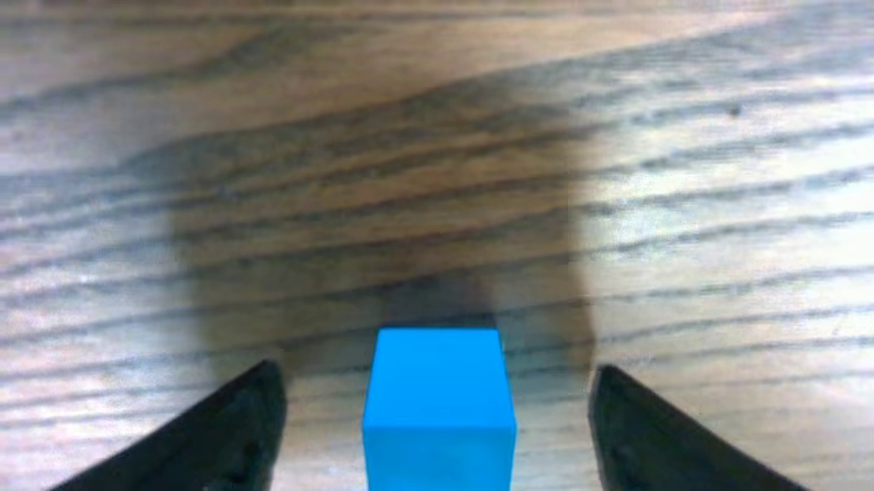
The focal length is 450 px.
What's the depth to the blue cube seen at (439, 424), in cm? Close to 7.2cm.
